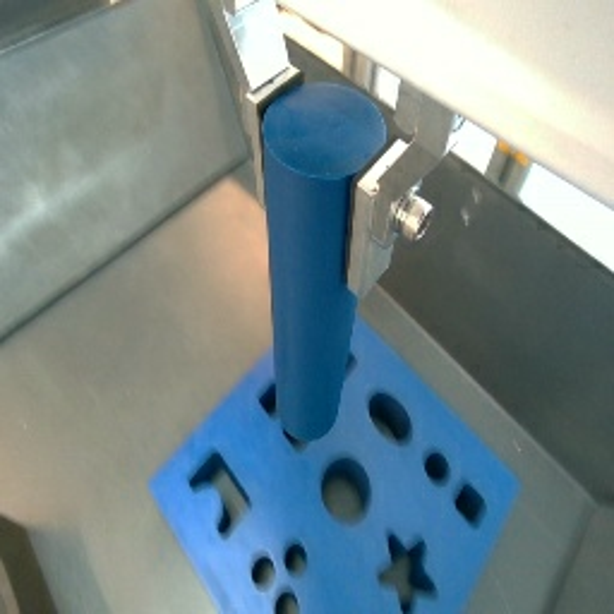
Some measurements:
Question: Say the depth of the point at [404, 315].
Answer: 460 mm.

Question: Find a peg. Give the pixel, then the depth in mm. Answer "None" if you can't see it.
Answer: [308, 291], 139 mm

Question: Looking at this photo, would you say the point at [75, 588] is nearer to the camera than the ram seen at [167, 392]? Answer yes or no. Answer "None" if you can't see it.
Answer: None

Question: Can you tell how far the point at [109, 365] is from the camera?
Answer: 420 mm.

